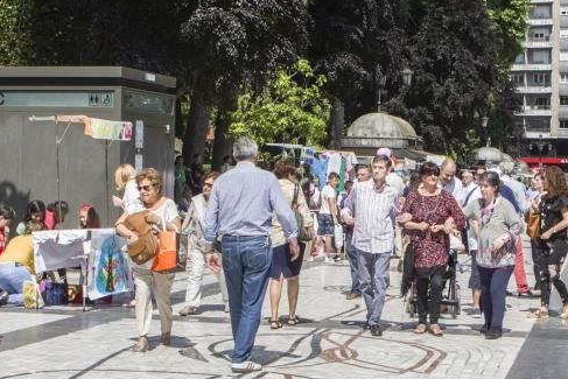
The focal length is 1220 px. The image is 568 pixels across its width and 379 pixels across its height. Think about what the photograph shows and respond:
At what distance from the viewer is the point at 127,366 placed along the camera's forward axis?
9.73 m

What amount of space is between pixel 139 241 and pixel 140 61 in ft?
58.0

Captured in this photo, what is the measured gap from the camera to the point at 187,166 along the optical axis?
103 feet

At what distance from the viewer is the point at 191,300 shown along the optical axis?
13425 mm

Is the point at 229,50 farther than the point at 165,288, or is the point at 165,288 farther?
the point at 229,50

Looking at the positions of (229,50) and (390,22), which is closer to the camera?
(229,50)

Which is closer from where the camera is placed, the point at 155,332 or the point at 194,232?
the point at 155,332

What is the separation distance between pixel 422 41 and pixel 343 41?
1143 centimetres

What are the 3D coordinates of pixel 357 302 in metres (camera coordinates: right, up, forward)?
(0.92, -1.41, 15.17)

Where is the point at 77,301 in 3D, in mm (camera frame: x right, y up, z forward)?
(-2393, -1299, 14362)

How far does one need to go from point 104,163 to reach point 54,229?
62.1 inches

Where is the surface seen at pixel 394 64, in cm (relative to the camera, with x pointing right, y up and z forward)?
(375, 422, 4105)

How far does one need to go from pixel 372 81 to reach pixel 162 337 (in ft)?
106

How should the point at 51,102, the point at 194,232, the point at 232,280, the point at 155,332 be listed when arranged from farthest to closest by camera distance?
the point at 51,102, the point at 194,232, the point at 155,332, the point at 232,280

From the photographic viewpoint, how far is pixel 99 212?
1799 cm

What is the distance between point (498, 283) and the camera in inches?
467

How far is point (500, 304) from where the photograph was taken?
11880 millimetres

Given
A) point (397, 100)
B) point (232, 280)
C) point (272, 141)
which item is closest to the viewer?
point (232, 280)

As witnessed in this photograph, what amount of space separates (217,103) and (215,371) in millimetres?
20697

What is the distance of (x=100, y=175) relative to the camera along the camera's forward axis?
17.9 meters

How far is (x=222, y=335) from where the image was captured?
38.2ft

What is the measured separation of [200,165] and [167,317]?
58.5ft

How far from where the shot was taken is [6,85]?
1834 cm
